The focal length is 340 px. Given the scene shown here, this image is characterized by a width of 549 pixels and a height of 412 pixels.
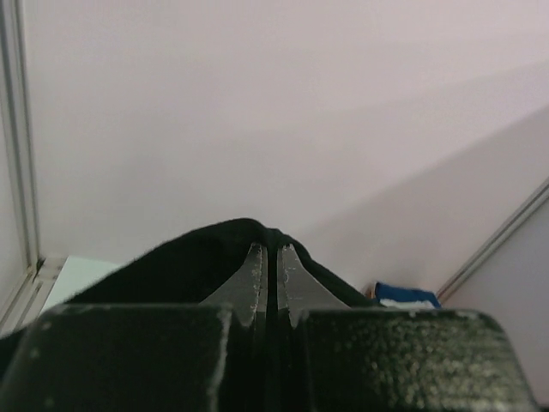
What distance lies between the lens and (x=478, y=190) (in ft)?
2.713

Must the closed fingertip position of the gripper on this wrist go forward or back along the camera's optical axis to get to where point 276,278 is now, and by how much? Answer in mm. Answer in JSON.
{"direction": "back", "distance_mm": 51}

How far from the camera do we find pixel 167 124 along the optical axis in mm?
620

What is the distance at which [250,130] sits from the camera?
647mm

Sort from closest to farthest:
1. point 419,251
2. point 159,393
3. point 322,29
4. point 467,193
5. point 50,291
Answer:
point 159,393
point 322,29
point 50,291
point 467,193
point 419,251

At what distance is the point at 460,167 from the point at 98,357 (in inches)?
34.48

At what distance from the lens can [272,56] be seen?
22.15 inches

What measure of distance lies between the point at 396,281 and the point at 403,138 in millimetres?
508

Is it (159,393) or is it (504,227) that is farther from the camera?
(504,227)

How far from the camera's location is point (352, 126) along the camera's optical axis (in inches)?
26.28

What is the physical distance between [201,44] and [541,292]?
38.02 inches

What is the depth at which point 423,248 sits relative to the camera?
0.942 metres

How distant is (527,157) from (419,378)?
963 millimetres

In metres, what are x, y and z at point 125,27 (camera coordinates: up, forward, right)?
(0.281, 0.509, -0.226)

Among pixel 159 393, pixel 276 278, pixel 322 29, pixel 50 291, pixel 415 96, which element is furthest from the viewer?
pixel 50 291

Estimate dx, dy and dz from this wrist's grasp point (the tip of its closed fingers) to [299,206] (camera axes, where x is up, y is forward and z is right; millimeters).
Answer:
(24, 638, 65)

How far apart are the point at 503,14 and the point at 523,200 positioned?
51.5 cm

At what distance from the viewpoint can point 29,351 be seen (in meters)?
0.032

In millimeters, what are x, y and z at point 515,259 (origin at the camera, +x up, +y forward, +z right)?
(-138, 895, 665)

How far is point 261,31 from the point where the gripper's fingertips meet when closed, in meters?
0.492

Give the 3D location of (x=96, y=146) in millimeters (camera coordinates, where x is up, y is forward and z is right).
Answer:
(119, 629, -334)

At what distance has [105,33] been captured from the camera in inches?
20.13

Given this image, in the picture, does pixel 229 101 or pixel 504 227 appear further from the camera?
pixel 504 227

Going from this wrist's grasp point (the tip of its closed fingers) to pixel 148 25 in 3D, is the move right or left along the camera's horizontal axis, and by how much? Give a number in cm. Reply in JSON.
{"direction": "left", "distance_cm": 19.0}

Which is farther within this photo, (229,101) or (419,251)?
(419,251)

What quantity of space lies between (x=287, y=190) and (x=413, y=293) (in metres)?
0.537

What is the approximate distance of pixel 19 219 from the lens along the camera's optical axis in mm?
667
